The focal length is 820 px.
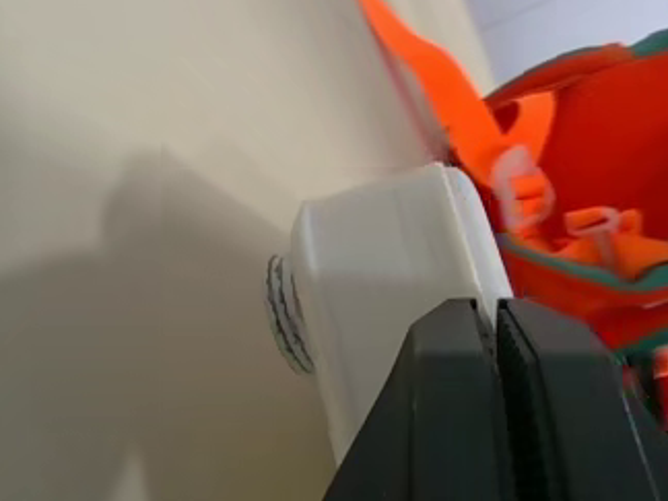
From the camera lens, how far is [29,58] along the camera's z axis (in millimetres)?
147

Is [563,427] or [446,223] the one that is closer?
[563,427]

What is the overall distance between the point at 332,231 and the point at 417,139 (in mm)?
293

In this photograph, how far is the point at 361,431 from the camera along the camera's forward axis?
0.236ft

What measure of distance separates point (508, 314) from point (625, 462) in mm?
31

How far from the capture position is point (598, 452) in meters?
0.063

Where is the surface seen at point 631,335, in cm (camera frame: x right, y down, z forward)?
(13.5, 3.8, 35.6)

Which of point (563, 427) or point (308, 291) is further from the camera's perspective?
point (308, 291)

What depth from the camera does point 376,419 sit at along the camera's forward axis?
0.073m

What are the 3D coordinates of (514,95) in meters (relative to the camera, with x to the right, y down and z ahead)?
(0.094, -0.081, 0.417)

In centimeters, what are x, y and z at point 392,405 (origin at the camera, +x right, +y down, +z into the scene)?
(0.5, 1.4, 7.3)

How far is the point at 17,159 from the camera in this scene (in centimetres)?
13.5

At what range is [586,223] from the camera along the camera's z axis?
37.5 cm

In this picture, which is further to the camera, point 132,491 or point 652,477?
point 132,491

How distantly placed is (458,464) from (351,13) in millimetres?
333

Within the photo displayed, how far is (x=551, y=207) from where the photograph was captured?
0.396 metres

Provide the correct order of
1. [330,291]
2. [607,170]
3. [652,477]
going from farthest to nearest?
[607,170] > [330,291] > [652,477]

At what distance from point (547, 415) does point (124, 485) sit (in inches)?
3.24

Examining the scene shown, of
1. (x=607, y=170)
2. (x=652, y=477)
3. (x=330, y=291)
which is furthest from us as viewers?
(x=607, y=170)

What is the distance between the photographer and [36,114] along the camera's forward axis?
143mm

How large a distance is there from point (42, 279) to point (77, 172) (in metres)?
0.025

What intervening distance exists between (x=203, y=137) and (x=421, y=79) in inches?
8.79

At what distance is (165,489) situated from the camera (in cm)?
13.7
